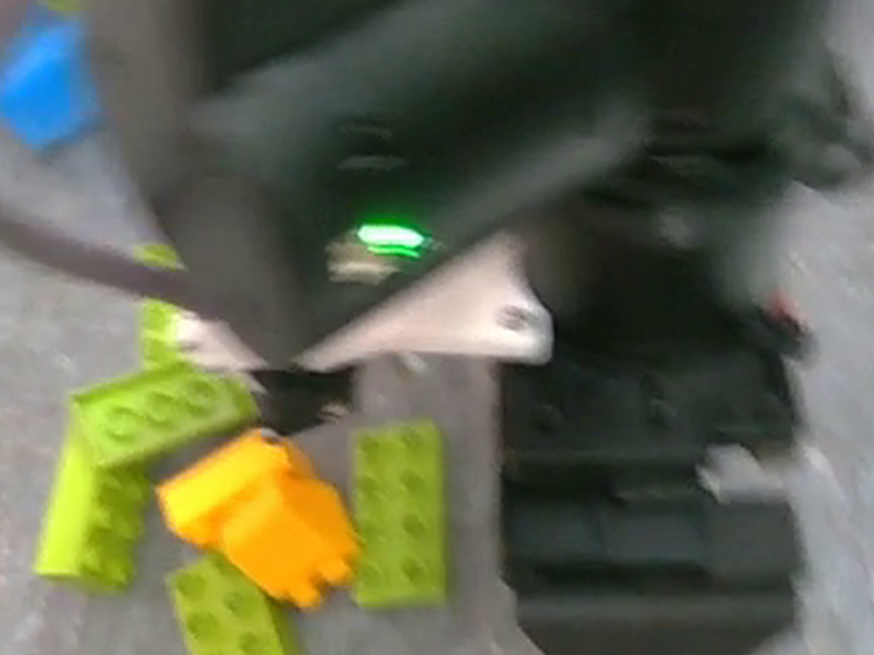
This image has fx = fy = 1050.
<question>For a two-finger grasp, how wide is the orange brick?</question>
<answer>4 cm</answer>
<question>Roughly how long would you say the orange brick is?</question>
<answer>6 cm</answer>
